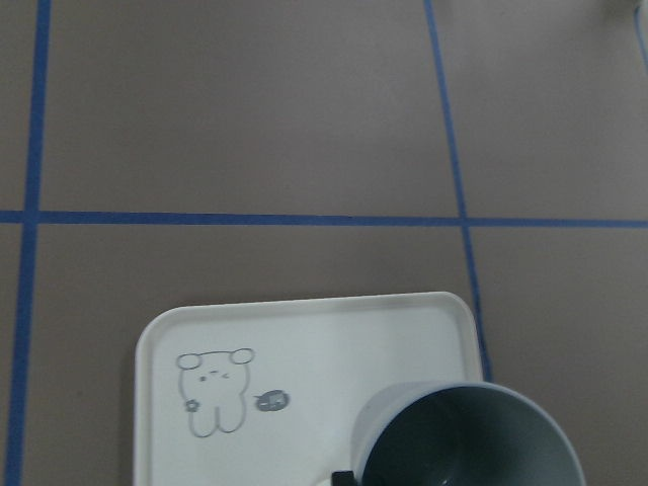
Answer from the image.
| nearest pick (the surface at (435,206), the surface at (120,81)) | The surface at (120,81). |
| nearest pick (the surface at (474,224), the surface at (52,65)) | The surface at (52,65). |
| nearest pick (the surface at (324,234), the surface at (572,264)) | The surface at (324,234). |
